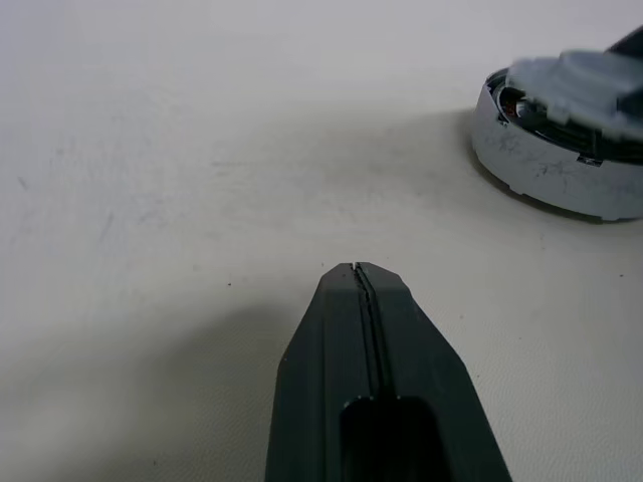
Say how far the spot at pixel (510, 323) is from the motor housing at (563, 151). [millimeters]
About 75 millimeters.
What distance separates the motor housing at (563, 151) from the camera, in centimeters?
15.3 centimeters from the camera.
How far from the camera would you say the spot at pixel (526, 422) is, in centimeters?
I'd say 10.5 centimeters.
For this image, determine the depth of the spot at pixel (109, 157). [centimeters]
17.9 centimeters from the camera.
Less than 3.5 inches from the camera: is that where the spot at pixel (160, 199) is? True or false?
False.
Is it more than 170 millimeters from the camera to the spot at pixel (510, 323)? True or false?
False.
